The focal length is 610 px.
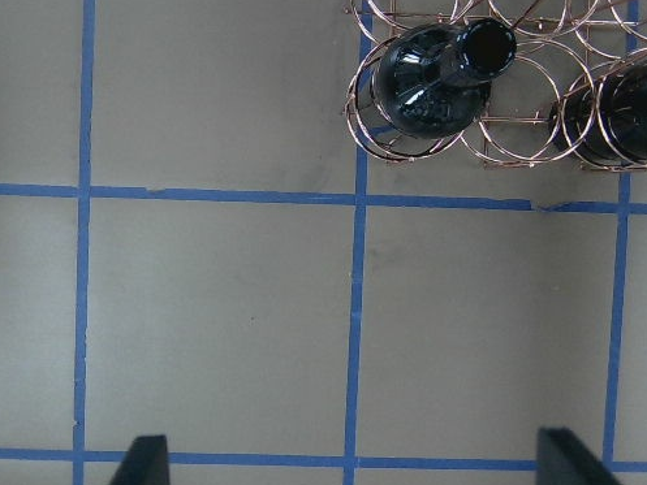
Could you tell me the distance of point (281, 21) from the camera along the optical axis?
0.523 metres

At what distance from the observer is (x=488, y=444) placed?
56.3cm

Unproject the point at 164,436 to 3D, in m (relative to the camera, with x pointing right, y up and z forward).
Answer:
(-0.143, -0.175, 0.548)

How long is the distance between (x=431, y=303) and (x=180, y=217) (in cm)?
23.7

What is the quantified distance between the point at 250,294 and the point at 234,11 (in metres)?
0.250

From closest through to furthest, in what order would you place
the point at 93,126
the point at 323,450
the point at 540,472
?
the point at 540,472 < the point at 93,126 < the point at 323,450

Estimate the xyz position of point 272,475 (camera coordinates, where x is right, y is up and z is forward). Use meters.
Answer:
(-0.046, -0.211, 0.555)

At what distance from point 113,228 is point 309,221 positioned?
17.3 centimetres

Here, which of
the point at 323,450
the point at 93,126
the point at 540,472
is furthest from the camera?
the point at 323,450

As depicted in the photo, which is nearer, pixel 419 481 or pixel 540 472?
pixel 540 472

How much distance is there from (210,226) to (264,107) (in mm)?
116

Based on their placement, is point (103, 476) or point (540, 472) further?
point (103, 476)

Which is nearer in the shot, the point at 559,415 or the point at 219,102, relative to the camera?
the point at 219,102

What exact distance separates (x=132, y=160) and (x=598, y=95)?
0.377m

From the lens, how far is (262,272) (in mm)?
540

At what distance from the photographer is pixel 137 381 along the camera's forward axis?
1.779 feet

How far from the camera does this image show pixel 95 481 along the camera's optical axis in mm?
548

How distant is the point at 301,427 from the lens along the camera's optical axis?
553 mm

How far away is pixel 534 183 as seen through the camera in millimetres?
546

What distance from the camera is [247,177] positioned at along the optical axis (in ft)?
1.746

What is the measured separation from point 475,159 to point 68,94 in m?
0.363

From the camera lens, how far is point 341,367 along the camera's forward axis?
0.550 metres

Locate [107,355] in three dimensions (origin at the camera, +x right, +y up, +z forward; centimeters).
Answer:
(-19.3, -10.1, 53.9)
